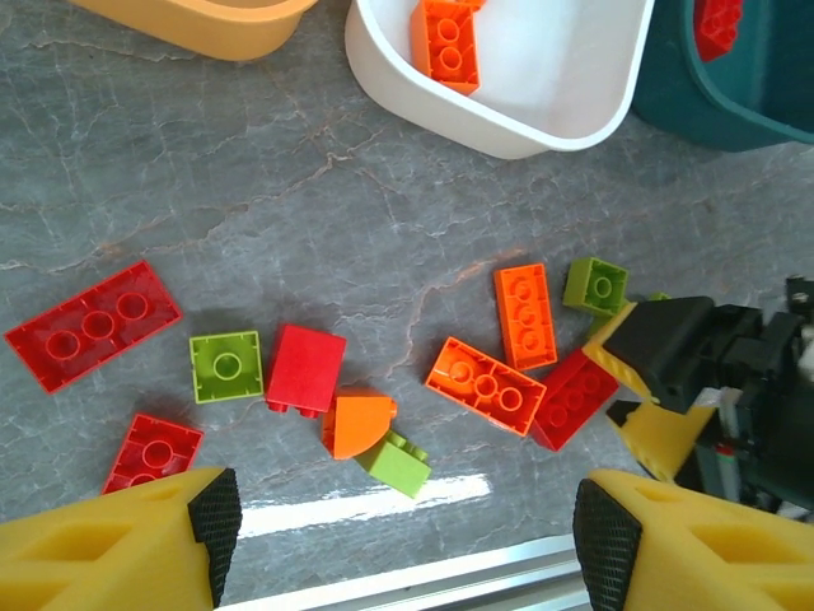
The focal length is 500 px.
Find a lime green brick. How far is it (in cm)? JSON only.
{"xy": [227, 369], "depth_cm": 24.3}
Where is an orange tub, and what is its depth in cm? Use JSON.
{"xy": [235, 31], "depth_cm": 21.3}
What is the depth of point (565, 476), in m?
0.34
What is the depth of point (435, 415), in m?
0.30
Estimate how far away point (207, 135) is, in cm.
25.9
